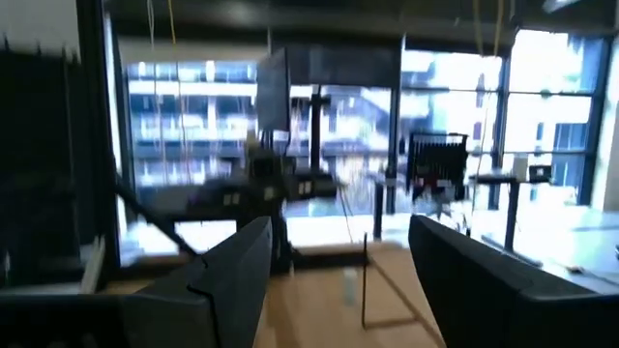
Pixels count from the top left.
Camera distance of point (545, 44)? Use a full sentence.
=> From the lens, point (545, 44) is about 3.774 m away.
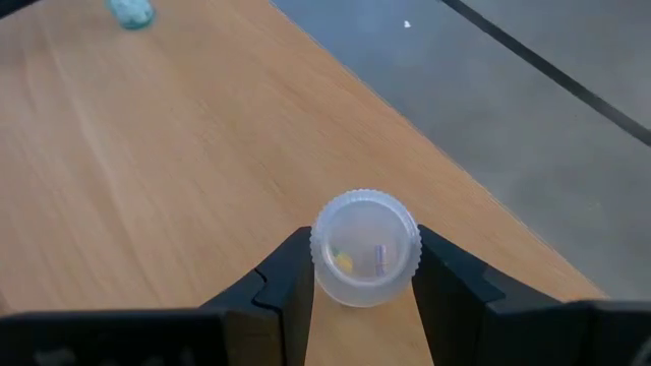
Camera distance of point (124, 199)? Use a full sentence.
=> From the lens, point (124, 199) is about 0.154 m away.
